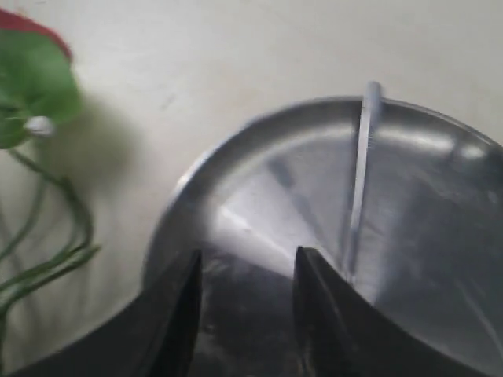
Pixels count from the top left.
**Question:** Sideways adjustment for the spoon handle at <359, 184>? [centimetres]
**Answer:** right by 7.0

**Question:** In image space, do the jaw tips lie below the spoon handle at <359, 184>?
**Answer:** yes

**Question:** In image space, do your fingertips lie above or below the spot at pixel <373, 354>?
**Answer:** above

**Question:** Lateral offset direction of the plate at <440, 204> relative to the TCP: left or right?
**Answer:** right

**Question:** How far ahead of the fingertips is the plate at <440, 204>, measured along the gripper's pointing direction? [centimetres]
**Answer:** 11.1

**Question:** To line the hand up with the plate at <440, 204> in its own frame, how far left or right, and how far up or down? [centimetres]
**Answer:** right by 11.6, then down by 2.9

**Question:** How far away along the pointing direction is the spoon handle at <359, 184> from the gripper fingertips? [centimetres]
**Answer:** 12.0

